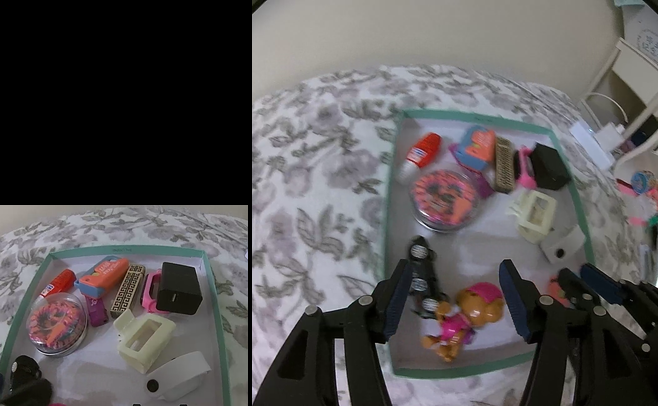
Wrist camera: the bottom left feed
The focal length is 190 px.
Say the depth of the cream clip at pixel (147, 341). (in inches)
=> 6.5 in.
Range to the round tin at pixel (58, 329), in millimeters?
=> 179 mm.
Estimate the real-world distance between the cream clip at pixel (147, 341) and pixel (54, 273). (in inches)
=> 7.6 in.
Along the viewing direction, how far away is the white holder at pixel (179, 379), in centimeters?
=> 12.0 cm.
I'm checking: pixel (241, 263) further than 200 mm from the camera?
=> Yes.
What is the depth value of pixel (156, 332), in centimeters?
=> 16.4 cm.
